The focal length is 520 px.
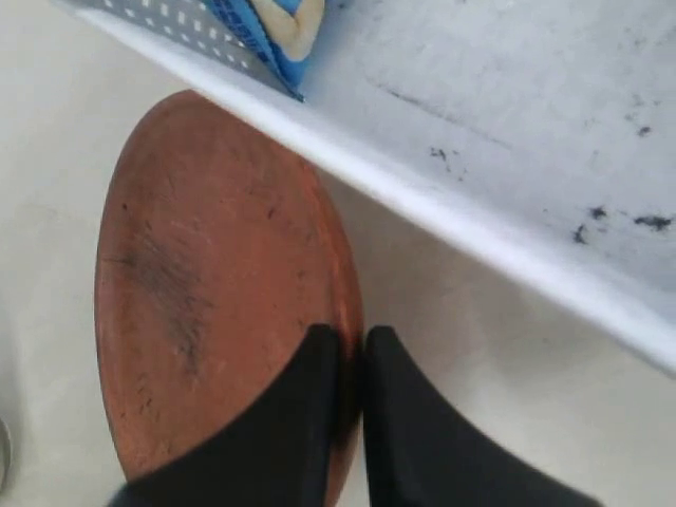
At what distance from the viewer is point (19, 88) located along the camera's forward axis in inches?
12.33

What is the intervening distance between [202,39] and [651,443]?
179mm

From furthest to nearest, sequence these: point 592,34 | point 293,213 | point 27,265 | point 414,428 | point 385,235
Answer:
point 27,265, point 385,235, point 592,34, point 293,213, point 414,428

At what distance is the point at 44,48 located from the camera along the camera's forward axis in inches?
11.94

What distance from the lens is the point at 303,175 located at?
0.439ft

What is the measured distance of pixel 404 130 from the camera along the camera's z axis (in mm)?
189

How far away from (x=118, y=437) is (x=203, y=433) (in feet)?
0.151

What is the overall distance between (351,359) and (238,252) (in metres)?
0.068

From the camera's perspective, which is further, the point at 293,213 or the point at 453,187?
the point at 453,187

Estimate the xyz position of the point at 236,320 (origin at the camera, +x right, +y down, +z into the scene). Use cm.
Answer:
(-3.2, 2.7, 16.1)

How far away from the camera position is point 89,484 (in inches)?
10.24

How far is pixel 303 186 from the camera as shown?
13.4 centimetres

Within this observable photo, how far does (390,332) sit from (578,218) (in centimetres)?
8.3

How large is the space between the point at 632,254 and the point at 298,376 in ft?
0.372

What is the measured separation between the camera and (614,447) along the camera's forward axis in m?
0.152

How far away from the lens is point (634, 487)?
0.149 metres

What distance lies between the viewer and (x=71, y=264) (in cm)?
27.8

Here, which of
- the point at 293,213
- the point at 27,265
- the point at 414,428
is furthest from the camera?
the point at 27,265

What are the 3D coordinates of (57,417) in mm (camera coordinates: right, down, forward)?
(-147, 97, 275)

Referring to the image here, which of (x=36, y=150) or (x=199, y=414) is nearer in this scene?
(x=199, y=414)

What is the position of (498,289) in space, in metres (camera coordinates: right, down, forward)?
(0.052, 0.018, 0.170)

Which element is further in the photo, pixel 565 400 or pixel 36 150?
pixel 36 150

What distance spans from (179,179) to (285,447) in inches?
4.96
